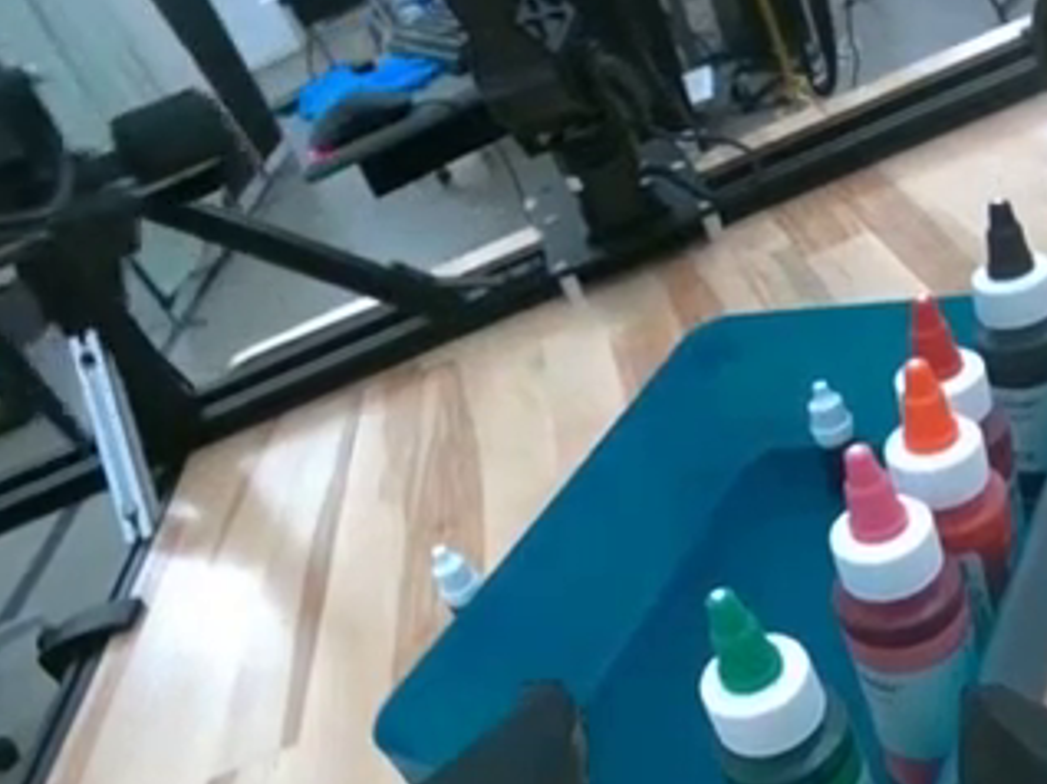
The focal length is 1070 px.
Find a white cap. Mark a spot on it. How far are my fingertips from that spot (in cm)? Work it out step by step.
Where the fingertips would meet: at (777, 723), depth ≈ 10.9 cm
White cap: at (768, 719), depth ≈ 24.7 cm
Ahead = object depth - fingertip depth = 24.7 - 10.9 = 13.8 cm
Right of the fingertips ≈ 1.1 cm
Down from the fingertips ≈ 2.3 cm
Straight-line distance = sqrt(ahead^2 + right^2 + down^2) = sqrt(13.8^2 + 1.1^2 + 2.3^2) = 14.0 cm
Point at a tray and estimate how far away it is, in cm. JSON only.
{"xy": [693, 512], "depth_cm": 47.7}
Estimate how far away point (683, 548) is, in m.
0.469
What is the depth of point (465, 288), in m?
0.773
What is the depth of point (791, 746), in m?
0.251
